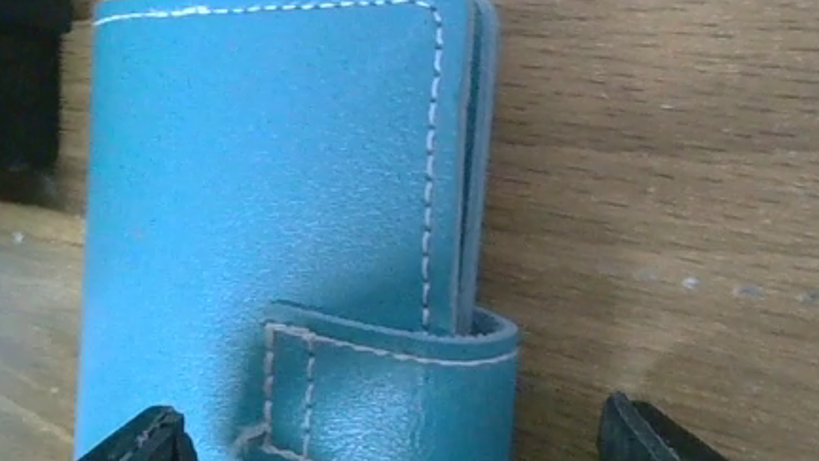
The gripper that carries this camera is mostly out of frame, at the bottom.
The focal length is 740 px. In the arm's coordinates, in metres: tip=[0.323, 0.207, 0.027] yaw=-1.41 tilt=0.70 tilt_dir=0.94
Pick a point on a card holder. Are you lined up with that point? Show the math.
Card holder: pixel (289, 158)
Spot straight below the gripper: (399, 446)
Gap right in the picture: about -0.013 m
Gap up in the picture: about 0.038 m
Picture right, in the arm's axes = (cos(yaw), sin(yaw)) = (cos(-1.41), sin(-1.41)) = (0.160, -0.987)
Picture up, in the arm's axes = (-sin(yaw), cos(yaw)) = (0.987, 0.160)
Move = gap right * picture right + gap up * picture up = -0.013 * (0.160, -0.987) + 0.038 * (0.987, 0.160) = (0.035, 0.019) m
New position = tip + move = (0.323, 0.207) + (0.035, 0.019) = (0.358, 0.226) m
Length of the move = sqrt(0.035^2 + 0.019^2) = 0.040 m
Lined up (within 0.02 m)? 0.040 >= 0.02, so no
